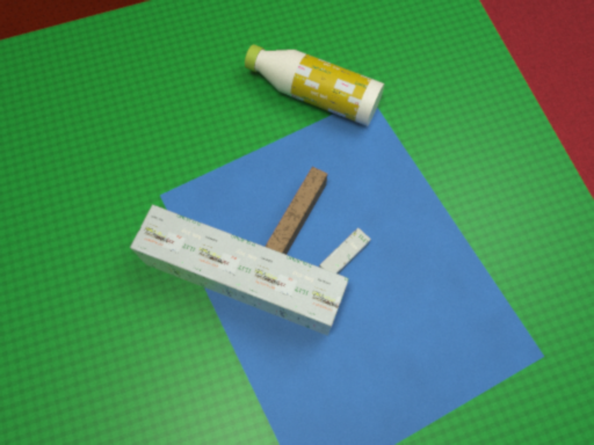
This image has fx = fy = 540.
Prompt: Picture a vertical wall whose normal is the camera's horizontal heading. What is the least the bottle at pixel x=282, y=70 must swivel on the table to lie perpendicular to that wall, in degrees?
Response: 65

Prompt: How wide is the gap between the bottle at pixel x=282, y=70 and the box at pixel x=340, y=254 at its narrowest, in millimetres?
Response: 130

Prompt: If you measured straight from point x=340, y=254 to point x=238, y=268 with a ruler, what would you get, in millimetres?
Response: 118

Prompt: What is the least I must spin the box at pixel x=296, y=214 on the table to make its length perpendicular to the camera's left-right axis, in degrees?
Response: 29

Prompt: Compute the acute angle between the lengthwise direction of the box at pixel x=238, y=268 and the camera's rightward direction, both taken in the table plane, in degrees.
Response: 21

